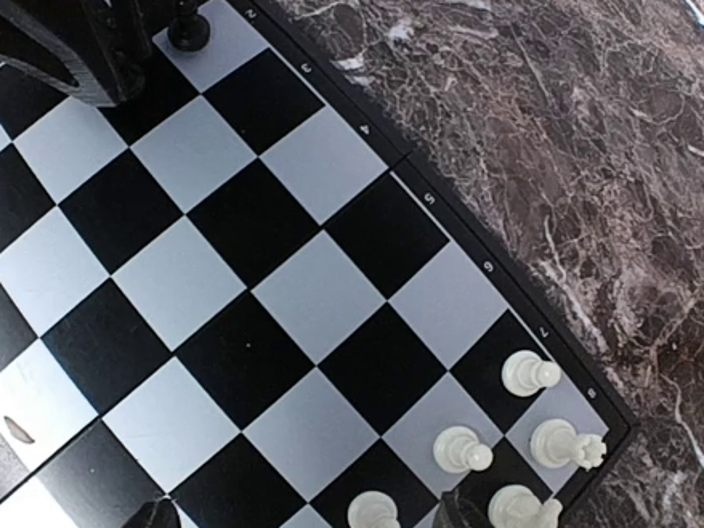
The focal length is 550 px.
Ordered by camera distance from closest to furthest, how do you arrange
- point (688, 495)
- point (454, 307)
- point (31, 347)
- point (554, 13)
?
1. point (31, 347)
2. point (454, 307)
3. point (688, 495)
4. point (554, 13)

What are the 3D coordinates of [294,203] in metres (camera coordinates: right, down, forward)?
(-0.019, -0.020, 0.181)

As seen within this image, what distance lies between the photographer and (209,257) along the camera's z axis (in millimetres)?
172

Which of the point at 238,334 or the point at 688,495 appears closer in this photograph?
the point at 238,334

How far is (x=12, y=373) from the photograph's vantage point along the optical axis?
0.497ft

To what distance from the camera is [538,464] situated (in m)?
0.181

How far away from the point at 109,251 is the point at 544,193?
0.169 metres

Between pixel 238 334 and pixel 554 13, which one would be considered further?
pixel 554 13

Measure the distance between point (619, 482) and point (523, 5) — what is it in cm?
22.1

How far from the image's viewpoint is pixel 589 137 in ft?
0.756

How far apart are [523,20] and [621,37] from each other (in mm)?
61

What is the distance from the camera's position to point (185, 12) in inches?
6.51

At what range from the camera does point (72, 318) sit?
6.26 inches

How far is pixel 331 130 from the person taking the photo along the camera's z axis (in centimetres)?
18.9

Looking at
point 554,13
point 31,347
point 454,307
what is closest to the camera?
point 31,347

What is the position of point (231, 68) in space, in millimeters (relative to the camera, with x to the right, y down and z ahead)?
(-42, -70, 186)

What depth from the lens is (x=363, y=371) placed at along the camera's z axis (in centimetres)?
17.5

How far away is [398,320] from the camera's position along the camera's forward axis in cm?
18.1

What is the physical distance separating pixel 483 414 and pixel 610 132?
5.72 inches

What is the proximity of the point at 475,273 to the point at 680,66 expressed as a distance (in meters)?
0.190

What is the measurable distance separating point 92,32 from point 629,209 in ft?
0.731

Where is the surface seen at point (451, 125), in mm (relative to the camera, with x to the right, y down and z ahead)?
(41, -56, 217)

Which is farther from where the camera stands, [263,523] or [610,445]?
[610,445]
